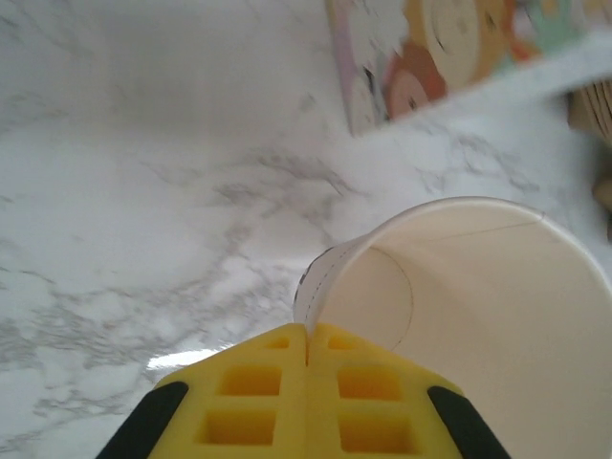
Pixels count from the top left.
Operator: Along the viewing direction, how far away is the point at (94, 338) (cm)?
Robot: The point at (94, 338) sits about 24.3 centimeters away.
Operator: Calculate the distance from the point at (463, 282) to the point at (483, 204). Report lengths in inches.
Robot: 2.4 inches
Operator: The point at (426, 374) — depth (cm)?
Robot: 6.8 centimeters or so.
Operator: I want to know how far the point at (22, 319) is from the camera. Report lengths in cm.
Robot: Close to 23.3 centimeters.
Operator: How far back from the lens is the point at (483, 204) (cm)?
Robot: Looks like 9.4 centimeters.
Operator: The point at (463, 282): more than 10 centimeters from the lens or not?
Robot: Yes
